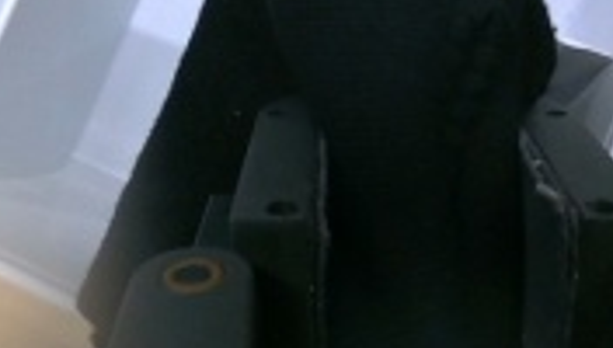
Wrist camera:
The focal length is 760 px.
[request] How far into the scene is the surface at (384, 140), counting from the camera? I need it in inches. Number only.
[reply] 3.5
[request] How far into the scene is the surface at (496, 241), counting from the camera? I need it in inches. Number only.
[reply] 3.6
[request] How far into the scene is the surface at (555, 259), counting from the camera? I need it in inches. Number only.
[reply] 3.2
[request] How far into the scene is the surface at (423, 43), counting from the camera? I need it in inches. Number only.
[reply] 3.4
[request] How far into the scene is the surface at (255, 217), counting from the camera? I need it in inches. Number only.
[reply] 2.9
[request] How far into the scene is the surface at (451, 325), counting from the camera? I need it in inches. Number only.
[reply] 3.5
